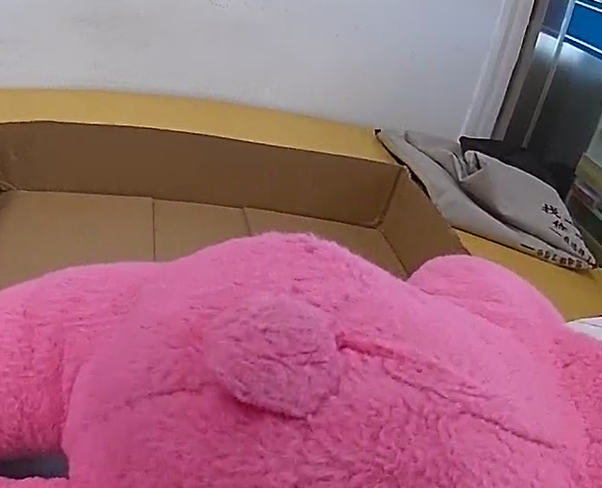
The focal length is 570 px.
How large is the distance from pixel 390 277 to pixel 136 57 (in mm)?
924

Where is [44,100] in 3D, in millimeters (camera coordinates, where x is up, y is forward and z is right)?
(262, 873, -404)

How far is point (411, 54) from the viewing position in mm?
1084

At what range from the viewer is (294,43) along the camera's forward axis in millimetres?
1022

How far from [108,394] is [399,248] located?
527 mm

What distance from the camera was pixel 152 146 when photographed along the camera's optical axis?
566 mm

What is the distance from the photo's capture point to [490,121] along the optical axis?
1.196 metres

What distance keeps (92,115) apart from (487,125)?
805mm

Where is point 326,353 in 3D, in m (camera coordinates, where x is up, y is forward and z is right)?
(-0.023, 0.120, 0.006)

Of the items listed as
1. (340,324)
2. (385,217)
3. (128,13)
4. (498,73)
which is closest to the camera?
(340,324)

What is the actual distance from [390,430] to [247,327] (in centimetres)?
3.8

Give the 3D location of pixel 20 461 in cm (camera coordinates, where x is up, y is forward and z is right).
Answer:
(-7.0, 16.2, -9.2)

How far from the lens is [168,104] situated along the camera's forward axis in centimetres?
96.3

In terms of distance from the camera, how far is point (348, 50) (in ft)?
3.459

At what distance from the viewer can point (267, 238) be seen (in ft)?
0.512

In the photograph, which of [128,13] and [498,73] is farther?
[498,73]

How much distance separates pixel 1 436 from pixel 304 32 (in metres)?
0.981

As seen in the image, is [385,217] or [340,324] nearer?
[340,324]

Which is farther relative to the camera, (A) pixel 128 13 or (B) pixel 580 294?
(A) pixel 128 13

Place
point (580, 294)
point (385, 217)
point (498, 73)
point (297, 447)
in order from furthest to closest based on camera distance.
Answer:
point (498, 73), point (580, 294), point (385, 217), point (297, 447)

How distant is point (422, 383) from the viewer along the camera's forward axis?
0.128 m

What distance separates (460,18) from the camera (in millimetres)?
1067

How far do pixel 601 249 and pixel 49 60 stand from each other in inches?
40.48
